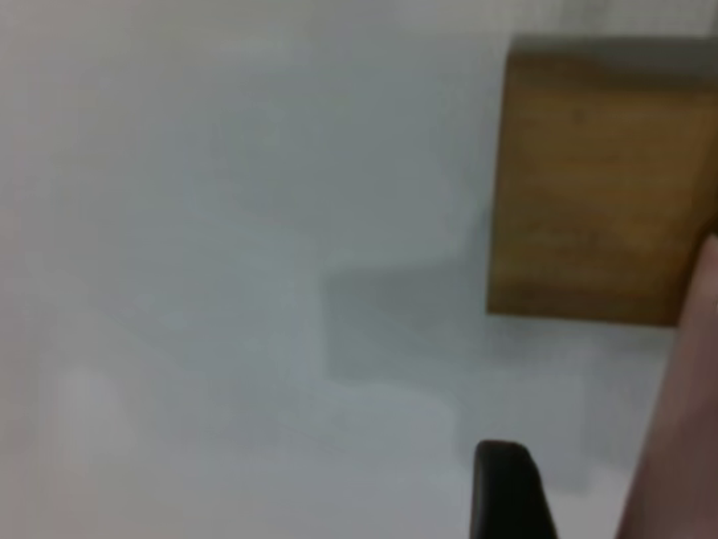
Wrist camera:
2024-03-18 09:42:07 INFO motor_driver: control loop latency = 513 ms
Give me the depth of the point at (205,201).
=> 0.141 m
So how far is the wooden block at (611,180) from the point at (334,325)?
=> 0.060 m
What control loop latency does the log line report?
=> The log line reports a control loop latency of 513 ms.
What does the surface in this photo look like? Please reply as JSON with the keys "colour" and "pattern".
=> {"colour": "pale grey-white", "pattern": "plain"}
nearer the camera? the point at (138,490) or the wooden block at (611,180)
=> The wooden block at (611,180)
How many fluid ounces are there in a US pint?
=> There are 16 US fluid ounces in a US pint.
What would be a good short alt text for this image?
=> Brown block on a pale surface
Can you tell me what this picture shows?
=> A brown, wooden-looking block sits on a pale surface, with a black gripper tip at the bottom edge and a blurry pinkish shape at the lower right.
